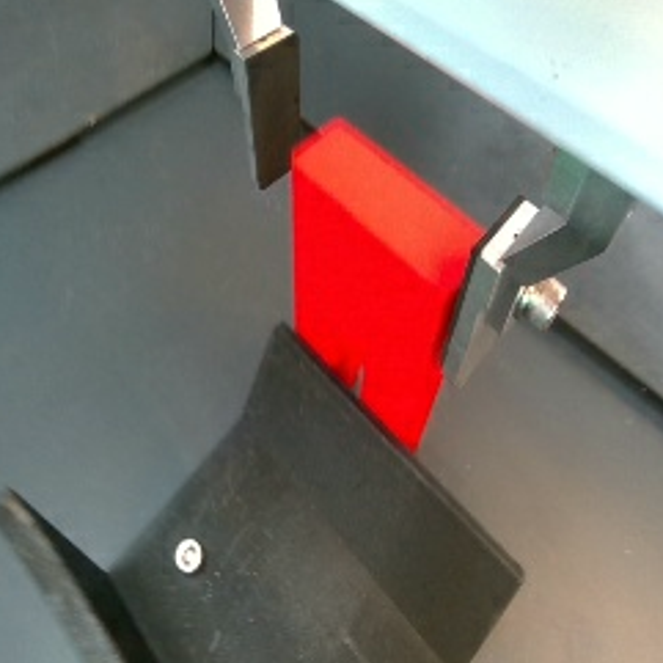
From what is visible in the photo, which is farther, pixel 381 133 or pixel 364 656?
pixel 381 133

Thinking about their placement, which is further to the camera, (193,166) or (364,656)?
(193,166)

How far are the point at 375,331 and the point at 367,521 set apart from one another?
61 millimetres

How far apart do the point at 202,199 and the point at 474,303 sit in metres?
0.211

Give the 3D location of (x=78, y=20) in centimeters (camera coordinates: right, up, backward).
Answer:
(-17.0, 15.7, -28.7)

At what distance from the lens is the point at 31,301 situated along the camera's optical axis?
233 mm

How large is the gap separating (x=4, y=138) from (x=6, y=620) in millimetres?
218

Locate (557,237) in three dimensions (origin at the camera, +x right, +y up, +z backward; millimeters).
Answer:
(50, 16, -95)

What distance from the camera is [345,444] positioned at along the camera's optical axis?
6.84 inches

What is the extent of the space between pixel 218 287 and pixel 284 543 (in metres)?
0.117

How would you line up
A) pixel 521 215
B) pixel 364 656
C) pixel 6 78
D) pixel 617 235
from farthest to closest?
pixel 6 78, pixel 617 235, pixel 364 656, pixel 521 215

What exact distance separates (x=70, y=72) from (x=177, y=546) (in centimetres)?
25.3

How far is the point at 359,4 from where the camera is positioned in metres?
0.084

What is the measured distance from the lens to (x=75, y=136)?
293mm

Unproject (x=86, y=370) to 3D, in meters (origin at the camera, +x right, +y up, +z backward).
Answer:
(-0.124, -0.015, -0.215)

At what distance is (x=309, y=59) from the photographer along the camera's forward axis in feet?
0.982

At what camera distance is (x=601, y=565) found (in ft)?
0.605

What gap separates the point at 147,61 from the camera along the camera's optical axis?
314mm

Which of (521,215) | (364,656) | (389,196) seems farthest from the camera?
(364,656)

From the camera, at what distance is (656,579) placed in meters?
0.183

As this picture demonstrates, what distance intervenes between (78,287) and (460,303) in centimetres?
21.5

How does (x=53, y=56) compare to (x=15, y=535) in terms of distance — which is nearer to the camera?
(x=15, y=535)

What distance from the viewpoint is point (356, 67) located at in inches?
11.17
